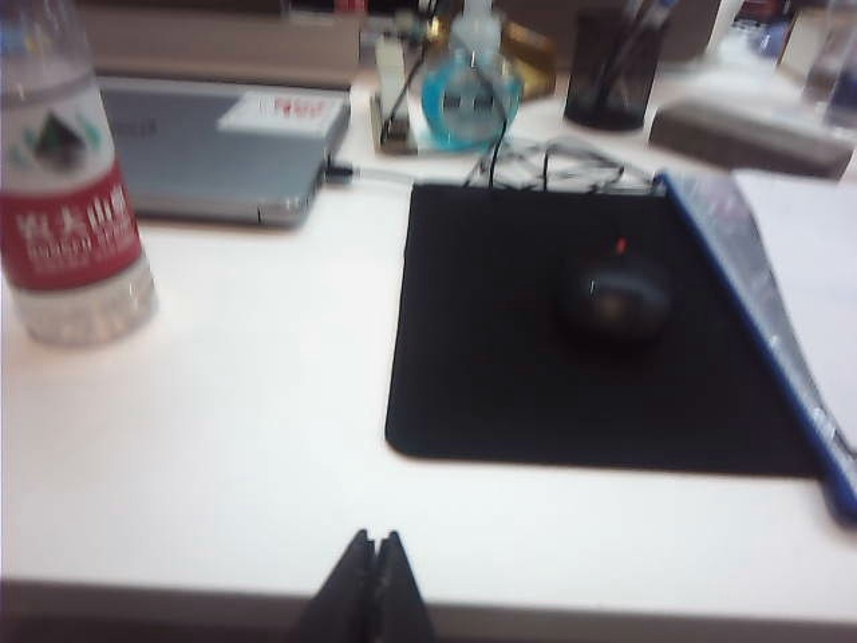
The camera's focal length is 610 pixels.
To come at the laptop from its side facing the gripper, should you approach it from its left or right, in the camera's view?
right
If the laptop swapped spots with whatever lies at the centre of the frame, would the laptop head right or left?
right
